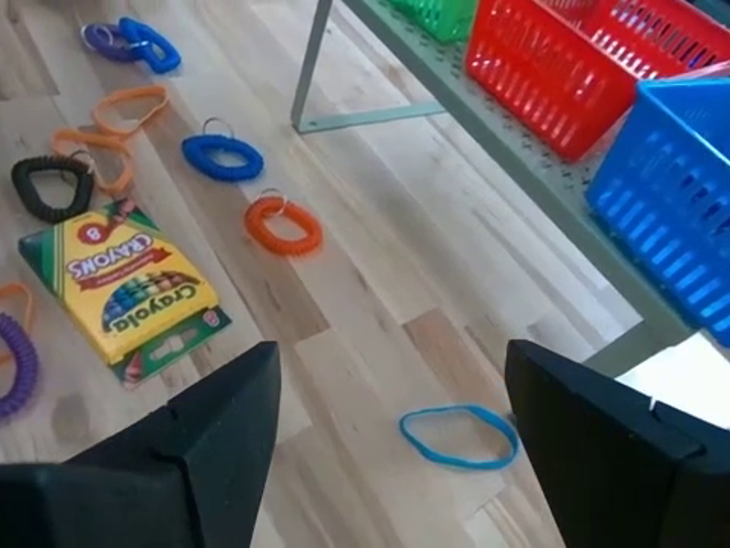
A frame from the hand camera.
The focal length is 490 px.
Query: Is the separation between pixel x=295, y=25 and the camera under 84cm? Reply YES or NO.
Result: YES.
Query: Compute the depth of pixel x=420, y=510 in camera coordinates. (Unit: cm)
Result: ~27.3cm.
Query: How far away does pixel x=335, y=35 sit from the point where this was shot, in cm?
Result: ~56.2cm.
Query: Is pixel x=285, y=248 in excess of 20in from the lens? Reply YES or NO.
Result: NO.
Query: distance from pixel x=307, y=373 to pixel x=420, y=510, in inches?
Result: ~4.0in.
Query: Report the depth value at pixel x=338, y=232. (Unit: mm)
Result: ~379mm.
